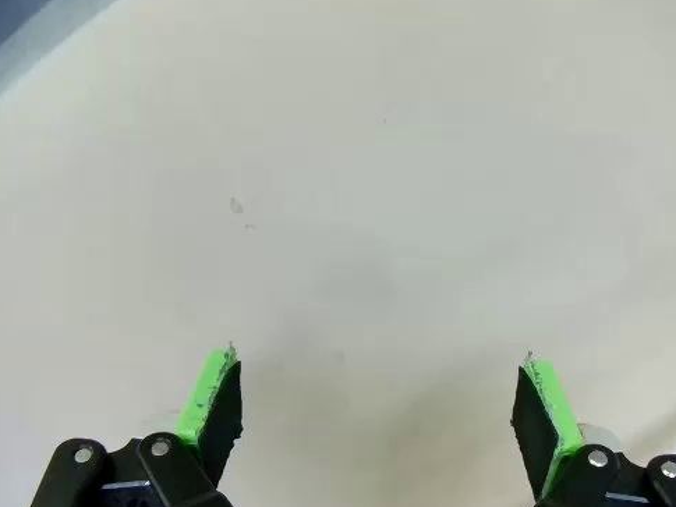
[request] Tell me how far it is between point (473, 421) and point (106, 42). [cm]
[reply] 30.6
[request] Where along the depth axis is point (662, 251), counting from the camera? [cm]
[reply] 21.6
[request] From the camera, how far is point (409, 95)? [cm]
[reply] 24.4
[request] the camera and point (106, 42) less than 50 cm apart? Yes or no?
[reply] yes
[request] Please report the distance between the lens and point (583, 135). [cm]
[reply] 22.7
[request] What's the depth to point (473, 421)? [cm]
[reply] 22.6
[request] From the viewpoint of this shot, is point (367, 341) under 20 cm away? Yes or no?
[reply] no
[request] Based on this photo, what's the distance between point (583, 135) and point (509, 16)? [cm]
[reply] 7.6
